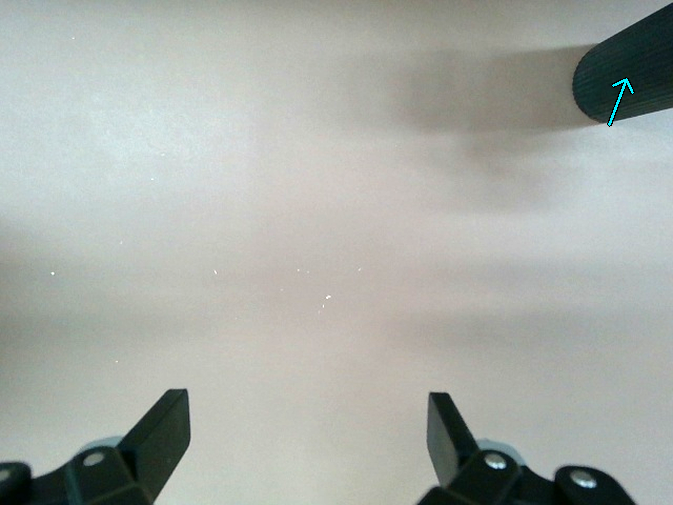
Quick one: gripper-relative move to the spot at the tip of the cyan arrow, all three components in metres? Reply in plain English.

You'd move 0.300 m to the right, 0.205 m up and 0.262 m forward.

